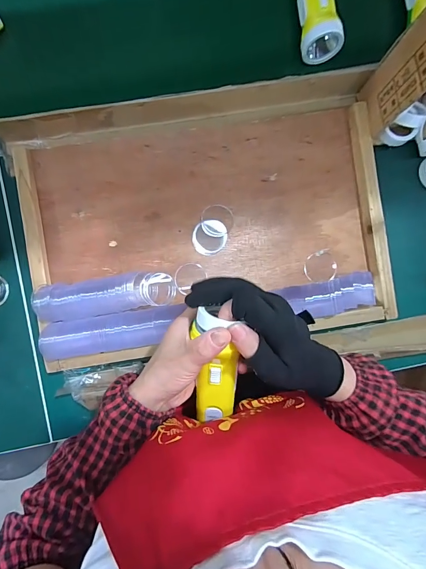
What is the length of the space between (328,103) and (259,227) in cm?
20.1

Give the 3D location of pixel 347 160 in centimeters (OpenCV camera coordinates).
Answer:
(18.7, -17.5, 48.2)

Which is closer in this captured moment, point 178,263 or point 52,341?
point 52,341

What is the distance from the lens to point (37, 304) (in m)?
0.368

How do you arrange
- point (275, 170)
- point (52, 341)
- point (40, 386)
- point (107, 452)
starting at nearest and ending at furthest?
point (107, 452) < point (52, 341) < point (40, 386) < point (275, 170)

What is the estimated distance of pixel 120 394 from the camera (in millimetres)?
303

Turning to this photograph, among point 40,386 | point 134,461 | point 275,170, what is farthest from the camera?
point 275,170

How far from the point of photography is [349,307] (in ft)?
1.447

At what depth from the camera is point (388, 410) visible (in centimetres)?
32.2

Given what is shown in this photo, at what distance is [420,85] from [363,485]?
40.9cm

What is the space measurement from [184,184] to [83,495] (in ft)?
1.264

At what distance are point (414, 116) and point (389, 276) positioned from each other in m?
0.219

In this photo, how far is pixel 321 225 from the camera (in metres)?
0.475

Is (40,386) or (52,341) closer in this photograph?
(52,341)

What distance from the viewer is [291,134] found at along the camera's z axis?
46.6 centimetres

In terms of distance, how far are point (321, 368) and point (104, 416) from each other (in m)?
0.217

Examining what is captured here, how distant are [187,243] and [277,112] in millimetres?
216

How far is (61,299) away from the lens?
0.373 metres

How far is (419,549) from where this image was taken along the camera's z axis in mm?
185

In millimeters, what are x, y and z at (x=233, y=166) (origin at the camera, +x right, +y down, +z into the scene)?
(25, -164, 457)

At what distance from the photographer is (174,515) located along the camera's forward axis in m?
0.199

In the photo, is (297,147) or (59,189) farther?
(297,147)

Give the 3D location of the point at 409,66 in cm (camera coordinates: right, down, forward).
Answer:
(21.8, -24.5, 39.7)
